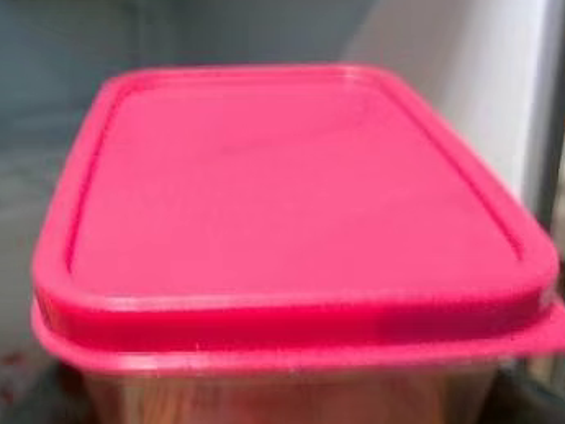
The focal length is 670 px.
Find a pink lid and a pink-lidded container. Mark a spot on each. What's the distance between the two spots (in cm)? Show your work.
Pink lid: pixel (253, 218), depth ≈ 8.9 cm
Pink-lidded container: pixel (290, 280), depth ≈ 7.3 cm
Offset in the image plane ≈ 1.0 cm
Depth offset = 8.9 - 7.3 = 1.6 cm
Distance = sqrt(offset in the image plane^2 + depth offset^2) = sqrt(1.0^2 + 1.6^2) = 1.9 cm
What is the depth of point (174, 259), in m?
0.079
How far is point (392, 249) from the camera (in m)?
0.080
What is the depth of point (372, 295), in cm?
7.1
